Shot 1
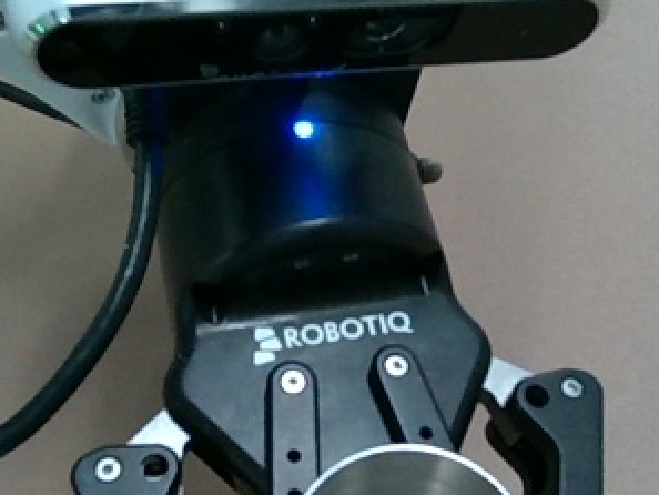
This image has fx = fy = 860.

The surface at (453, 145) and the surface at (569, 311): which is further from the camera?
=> surface at (453, 145)
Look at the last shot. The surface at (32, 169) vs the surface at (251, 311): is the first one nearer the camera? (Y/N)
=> N
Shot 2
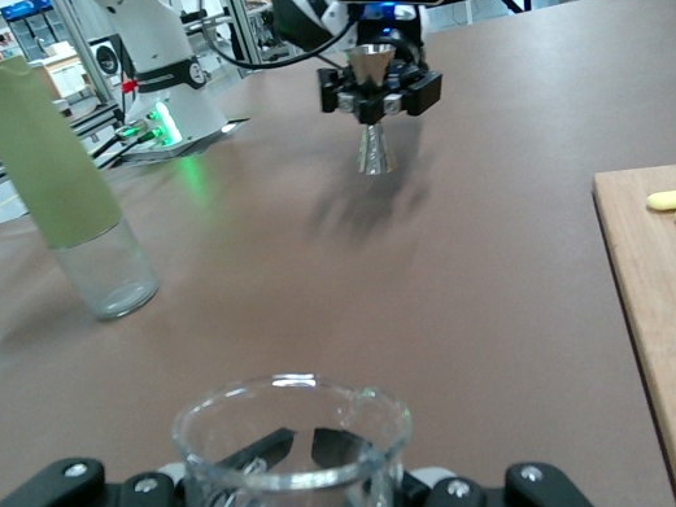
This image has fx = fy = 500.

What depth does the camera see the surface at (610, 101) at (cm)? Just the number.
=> 64.5
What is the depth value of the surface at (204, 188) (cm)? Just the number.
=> 74.5
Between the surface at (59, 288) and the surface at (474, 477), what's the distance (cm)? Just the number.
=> 51.1
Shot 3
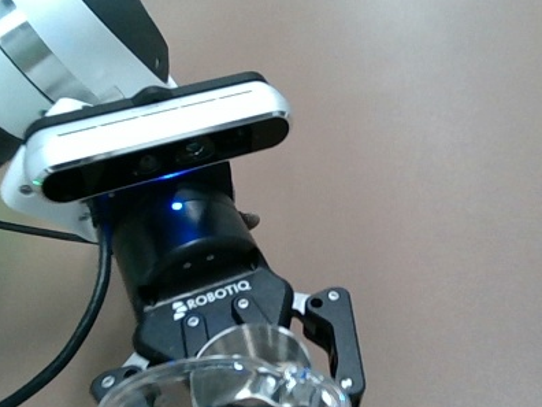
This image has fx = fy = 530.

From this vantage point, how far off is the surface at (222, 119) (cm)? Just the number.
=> 21.1
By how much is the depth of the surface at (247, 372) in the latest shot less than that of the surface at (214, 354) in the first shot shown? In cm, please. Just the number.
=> 2.3
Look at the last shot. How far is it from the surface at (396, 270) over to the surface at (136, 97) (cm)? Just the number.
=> 25.3
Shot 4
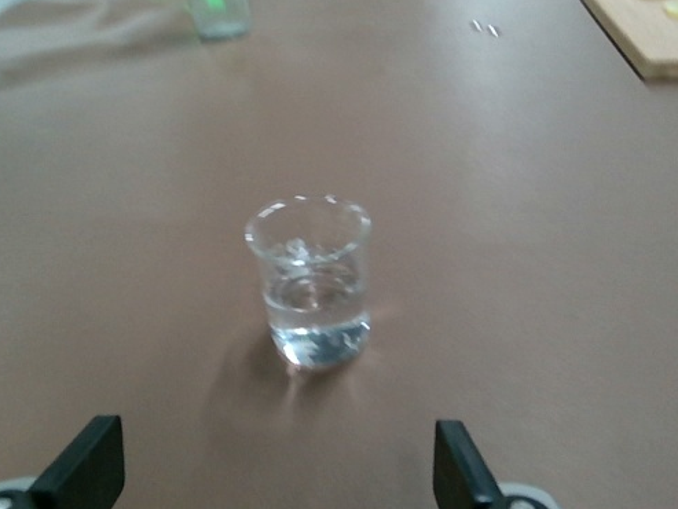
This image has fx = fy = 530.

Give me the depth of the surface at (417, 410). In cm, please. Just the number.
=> 21.2
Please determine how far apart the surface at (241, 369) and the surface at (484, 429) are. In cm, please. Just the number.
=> 10.3
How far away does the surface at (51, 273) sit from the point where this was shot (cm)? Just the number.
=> 29.6
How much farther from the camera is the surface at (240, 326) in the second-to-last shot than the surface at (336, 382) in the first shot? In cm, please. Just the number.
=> 4.5
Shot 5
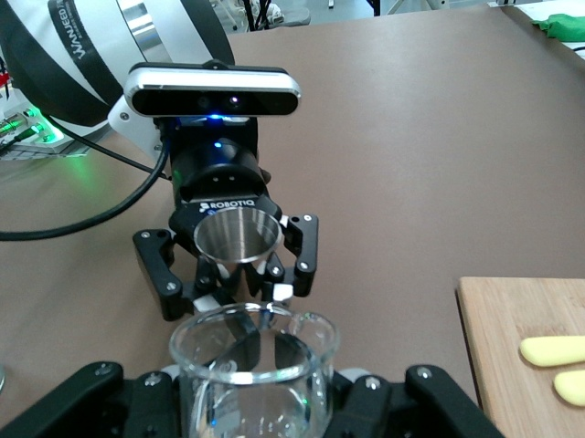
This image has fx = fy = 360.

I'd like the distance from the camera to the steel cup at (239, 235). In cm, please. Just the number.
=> 21.1
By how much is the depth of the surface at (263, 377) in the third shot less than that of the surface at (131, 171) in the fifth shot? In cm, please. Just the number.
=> 45.1
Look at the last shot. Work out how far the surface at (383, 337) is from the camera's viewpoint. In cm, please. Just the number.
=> 31.5
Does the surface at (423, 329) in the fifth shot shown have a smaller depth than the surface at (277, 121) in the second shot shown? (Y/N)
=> Y
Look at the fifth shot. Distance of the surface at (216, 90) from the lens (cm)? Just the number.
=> 20.0
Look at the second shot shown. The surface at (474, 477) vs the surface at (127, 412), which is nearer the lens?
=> surface at (474, 477)
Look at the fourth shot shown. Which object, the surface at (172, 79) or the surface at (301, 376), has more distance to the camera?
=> surface at (172, 79)
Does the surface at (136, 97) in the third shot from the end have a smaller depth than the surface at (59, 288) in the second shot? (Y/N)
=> Y
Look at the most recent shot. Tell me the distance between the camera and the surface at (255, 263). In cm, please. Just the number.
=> 19.5
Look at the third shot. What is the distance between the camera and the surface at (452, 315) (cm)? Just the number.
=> 35.8
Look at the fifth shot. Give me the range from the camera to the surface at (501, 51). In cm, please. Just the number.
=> 77.3
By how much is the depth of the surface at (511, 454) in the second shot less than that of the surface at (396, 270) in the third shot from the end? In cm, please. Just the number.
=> 13.8
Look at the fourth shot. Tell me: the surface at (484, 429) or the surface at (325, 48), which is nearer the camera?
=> surface at (484, 429)
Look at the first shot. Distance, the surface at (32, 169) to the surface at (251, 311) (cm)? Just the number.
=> 29.3
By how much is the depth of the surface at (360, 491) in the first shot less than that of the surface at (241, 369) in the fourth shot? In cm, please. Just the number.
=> 8.4
